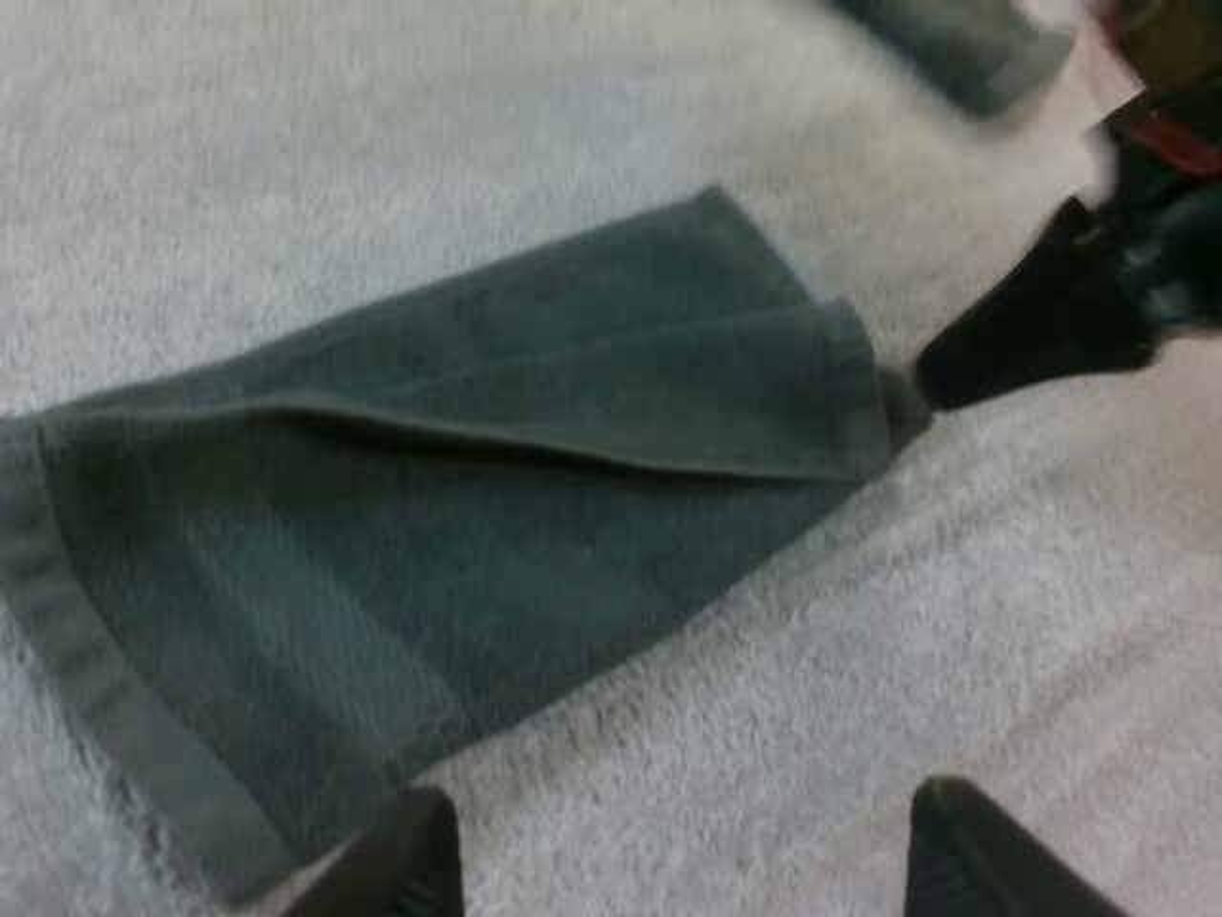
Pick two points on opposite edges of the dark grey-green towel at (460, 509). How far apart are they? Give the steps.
True span ≈ 13.8 cm
Edge pixels: (340, 318), (572, 686)
Apparent span = √((572 - 340)² + (686 - 318)²) = 435 px
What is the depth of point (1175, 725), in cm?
42.8
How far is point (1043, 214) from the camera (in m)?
0.529
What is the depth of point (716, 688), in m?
0.366
